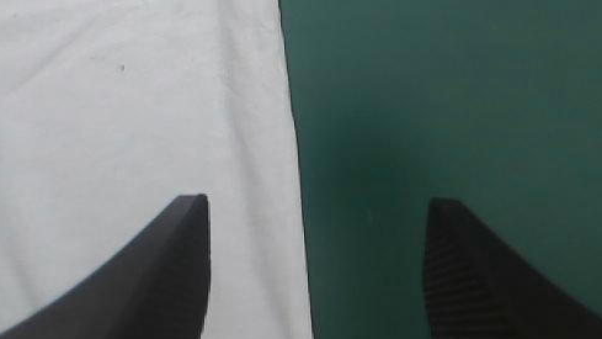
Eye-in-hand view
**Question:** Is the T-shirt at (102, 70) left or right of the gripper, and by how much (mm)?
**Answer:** left: 107 mm

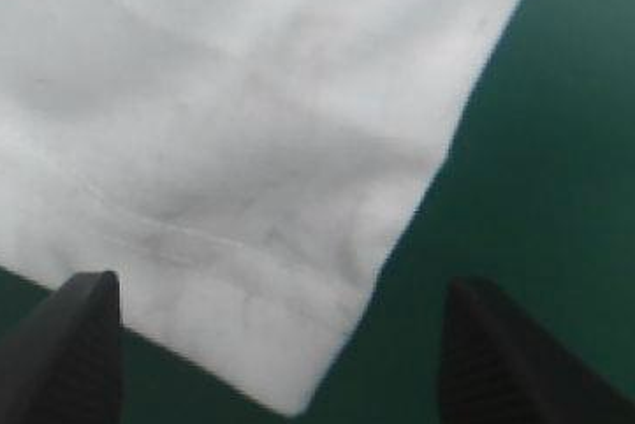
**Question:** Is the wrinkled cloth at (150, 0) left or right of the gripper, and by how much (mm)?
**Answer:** left: 21 mm

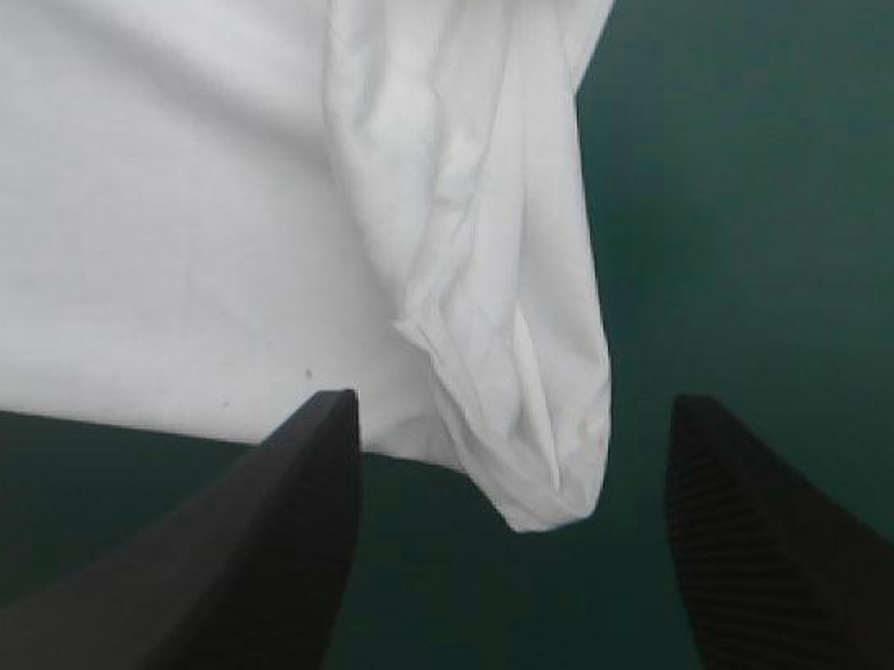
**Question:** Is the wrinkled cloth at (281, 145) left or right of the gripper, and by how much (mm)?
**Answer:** left: 69 mm

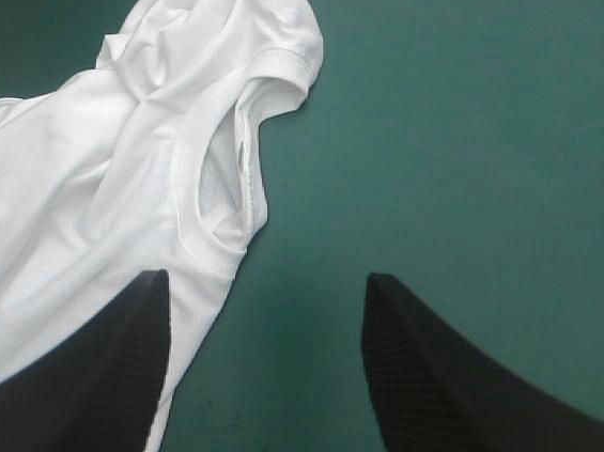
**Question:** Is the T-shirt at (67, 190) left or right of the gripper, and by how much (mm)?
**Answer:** left: 139 mm

